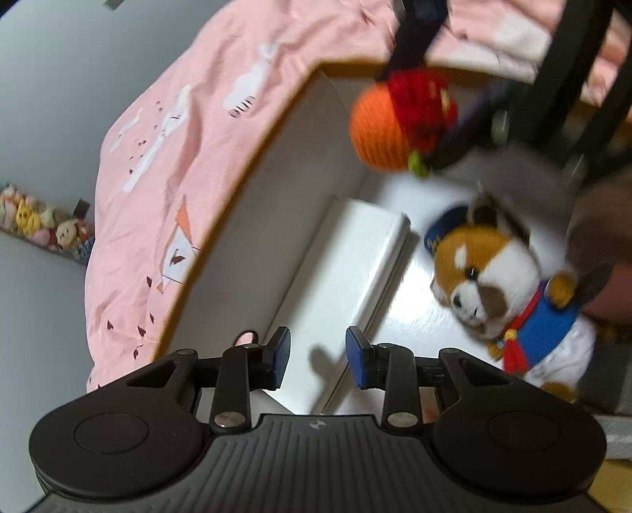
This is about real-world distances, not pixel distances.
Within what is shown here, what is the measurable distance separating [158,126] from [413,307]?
57.9 centimetres

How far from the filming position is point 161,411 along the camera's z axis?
0.06 metres

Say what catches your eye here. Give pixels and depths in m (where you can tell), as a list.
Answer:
- flat white box (347,284): 0.185 m
- blue vest (552,330)

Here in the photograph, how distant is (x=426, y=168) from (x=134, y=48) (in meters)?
1.92

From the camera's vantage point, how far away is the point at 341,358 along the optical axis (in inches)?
6.93

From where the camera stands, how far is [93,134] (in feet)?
4.16

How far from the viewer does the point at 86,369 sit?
1.05m

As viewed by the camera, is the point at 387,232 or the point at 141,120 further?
the point at 141,120

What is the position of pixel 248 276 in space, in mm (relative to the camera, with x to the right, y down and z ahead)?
(-39, 7, 165)

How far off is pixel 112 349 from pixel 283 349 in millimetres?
315

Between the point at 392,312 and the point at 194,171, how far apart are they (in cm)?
28.7

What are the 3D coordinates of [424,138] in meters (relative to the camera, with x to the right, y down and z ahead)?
(0.031, -0.037, 0.076)

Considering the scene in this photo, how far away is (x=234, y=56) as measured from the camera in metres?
0.37

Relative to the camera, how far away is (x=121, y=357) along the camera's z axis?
0.29 meters

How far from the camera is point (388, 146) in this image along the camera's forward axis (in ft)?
0.27

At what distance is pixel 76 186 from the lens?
4.516ft

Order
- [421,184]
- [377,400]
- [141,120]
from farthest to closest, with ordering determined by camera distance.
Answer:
[141,120] > [421,184] > [377,400]
